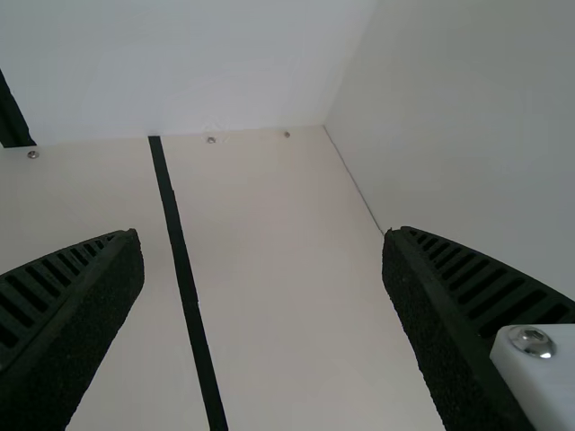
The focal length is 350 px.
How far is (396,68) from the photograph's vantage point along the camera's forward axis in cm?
49.2

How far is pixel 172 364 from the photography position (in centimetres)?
39.4

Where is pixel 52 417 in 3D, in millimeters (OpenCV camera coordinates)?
(-46, 39, 68)

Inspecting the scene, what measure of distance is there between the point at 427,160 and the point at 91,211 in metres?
0.457

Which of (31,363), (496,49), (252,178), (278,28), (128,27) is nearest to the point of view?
(31,363)

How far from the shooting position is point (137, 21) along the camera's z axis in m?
0.421

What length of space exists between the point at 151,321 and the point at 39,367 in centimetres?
38.2

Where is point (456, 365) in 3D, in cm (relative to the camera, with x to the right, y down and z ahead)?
(3.2, 2.9, 6.7)

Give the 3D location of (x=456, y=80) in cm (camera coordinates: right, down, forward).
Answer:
(19.6, -15.6, 40.7)

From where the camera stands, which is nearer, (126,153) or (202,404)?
(202,404)

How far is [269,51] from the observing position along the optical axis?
51.9cm

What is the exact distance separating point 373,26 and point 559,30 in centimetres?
26.6

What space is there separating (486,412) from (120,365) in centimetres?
41.1

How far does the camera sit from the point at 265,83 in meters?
0.565

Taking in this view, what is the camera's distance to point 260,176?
58.1 cm

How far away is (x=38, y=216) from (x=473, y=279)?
52.3cm

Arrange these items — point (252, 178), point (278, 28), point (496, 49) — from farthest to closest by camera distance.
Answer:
point (252, 178) → point (278, 28) → point (496, 49)

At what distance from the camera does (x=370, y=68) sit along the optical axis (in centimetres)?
54.1

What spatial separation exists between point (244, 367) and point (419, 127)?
377mm

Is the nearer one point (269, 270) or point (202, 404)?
point (202, 404)

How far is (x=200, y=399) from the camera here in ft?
1.252

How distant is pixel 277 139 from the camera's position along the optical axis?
64.0 cm

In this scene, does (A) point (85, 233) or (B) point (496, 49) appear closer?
(B) point (496, 49)
